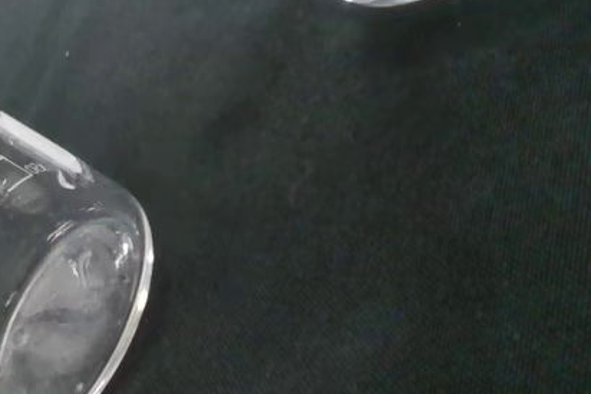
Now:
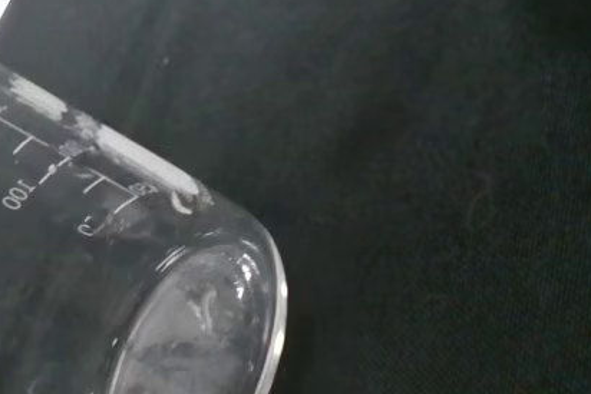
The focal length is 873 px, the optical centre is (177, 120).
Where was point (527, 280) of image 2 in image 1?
[327, 243]
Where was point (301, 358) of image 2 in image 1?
[160, 309]
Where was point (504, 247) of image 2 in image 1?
[314, 218]
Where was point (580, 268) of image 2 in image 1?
[363, 234]
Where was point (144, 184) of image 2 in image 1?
[37, 163]
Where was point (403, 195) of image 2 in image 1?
[248, 177]
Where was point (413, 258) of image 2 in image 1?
[250, 228]
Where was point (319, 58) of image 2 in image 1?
[194, 59]
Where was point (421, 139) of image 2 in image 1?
[265, 132]
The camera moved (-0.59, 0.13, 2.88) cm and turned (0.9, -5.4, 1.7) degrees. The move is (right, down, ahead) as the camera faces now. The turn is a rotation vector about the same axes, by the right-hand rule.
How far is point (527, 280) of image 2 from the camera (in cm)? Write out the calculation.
In image 1: (327, 243)
Lens distortion: small
Corrected for the turn = (327, 243) rotated by (-0.9, 5.4, -1.7) degrees = (418, 254)
Shift in x = 418 - 527 = -109 px
Pixels from centre = 418 - 177 = 241 px
Depth = (focal length * move right - pixels from centre * move ahead) / shift = (873 * (-0.59) - 241 * 2.88) / (-109) = (-515.07 - 694.08) / (-109) = -1209.15 / (-109) = 11.1 cm
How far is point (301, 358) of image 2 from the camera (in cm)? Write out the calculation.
In image 1: (160, 309)
Lens distortion: small
Corrected for the turn = (160, 309) rotated by (-0.9, 5.4, -1.7) degrees = (248, 323)
Shift in x = 248 - 301 = -53 px
Pixels from centre = 248 - 177 = 71 px
Depth = (focal length * move right - pixels from centre * move ahead) / shift = (873 * (-0.59) - 71 * 2.88) / (-53) = (-515.07 - 204.48) / (-53) = -719.55 / (-53) = 13.6 cm
